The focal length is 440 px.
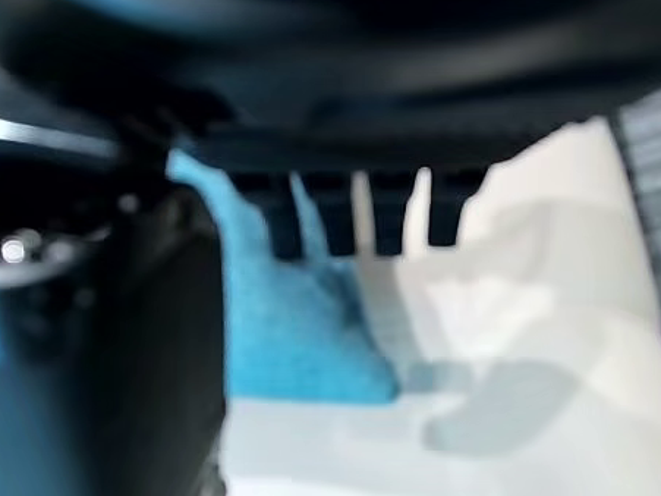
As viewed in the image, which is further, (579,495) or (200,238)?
(579,495)

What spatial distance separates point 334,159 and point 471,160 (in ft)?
0.082

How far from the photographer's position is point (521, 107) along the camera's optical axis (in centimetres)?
5.3

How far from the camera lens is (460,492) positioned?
0.226 metres

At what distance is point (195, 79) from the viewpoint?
0.052 meters

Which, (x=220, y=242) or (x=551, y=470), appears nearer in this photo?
(x=220, y=242)

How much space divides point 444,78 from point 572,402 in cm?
21.6

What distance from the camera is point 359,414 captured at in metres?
0.278

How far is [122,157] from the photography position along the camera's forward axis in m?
0.062

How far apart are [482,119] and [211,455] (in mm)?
81

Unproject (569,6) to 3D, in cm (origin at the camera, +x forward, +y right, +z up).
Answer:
(4.2, 2.4, 2.4)

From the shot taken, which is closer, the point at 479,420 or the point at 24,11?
the point at 24,11

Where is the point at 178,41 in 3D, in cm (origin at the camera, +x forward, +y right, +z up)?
(4.7, -1.5, 2.1)

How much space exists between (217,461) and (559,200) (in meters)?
0.239

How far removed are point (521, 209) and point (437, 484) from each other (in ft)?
0.554

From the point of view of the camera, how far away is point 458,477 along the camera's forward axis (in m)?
0.230

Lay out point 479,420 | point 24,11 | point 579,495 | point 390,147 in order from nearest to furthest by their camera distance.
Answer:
point 24,11 → point 390,147 → point 579,495 → point 479,420

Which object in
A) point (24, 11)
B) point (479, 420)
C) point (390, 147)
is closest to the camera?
point (24, 11)

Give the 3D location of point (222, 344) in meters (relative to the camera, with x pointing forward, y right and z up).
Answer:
(0.087, -0.020, -0.018)

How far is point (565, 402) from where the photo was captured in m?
0.210

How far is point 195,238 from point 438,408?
0.716 ft

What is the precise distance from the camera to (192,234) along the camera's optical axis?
7.2 centimetres

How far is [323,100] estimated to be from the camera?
52 mm
